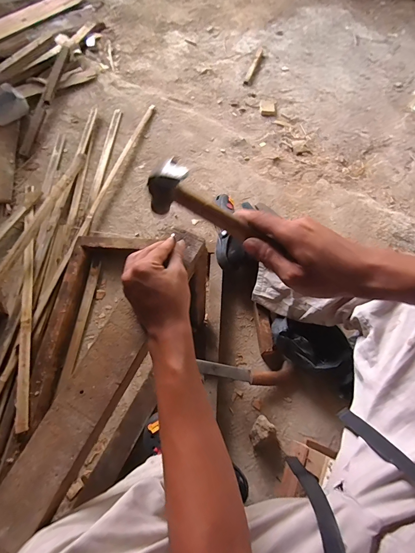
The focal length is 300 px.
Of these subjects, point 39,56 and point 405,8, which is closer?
point 39,56

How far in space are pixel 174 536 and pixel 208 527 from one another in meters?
0.035

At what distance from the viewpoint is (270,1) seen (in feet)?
5.007

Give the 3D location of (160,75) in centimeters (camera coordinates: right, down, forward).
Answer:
(-20.8, -88.7, 131.2)

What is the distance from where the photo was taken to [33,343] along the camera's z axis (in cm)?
79.0

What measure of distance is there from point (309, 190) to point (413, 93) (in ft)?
2.392

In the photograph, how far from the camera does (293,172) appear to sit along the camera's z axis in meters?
1.049

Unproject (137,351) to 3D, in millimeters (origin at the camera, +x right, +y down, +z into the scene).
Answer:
(-87, 93, 372)

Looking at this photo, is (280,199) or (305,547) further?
(280,199)

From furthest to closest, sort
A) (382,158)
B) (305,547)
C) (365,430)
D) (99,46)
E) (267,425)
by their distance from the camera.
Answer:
(99,46) → (382,158) → (267,425) → (365,430) → (305,547)

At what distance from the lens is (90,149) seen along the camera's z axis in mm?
1111

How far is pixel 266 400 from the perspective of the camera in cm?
76.2

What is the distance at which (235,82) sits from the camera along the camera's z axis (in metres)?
1.286

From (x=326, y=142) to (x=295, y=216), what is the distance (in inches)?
15.53

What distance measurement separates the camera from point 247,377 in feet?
2.449

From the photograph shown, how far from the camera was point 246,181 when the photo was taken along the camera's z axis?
1029 mm

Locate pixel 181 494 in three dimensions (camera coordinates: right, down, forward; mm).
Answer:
(-24, 199, 271)

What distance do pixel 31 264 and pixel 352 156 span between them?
117.9cm

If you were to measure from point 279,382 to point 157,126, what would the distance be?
1010 millimetres

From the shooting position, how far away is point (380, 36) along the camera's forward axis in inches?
54.45

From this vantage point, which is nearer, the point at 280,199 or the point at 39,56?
the point at 280,199

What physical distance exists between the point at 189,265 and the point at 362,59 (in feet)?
4.898

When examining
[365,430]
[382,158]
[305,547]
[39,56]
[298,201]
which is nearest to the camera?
[305,547]
